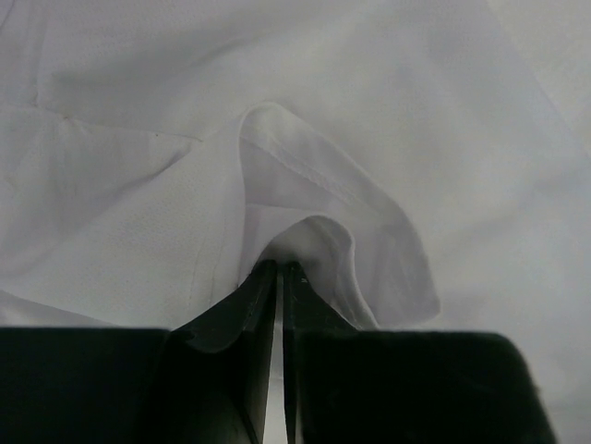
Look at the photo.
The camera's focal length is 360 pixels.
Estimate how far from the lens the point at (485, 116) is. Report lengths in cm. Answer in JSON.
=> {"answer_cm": 13}
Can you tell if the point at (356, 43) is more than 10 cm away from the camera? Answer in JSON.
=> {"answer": true}
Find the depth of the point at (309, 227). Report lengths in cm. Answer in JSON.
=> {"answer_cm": 14}
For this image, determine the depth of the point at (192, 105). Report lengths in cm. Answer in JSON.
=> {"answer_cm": 13}
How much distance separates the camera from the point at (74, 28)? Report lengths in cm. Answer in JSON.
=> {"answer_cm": 12}
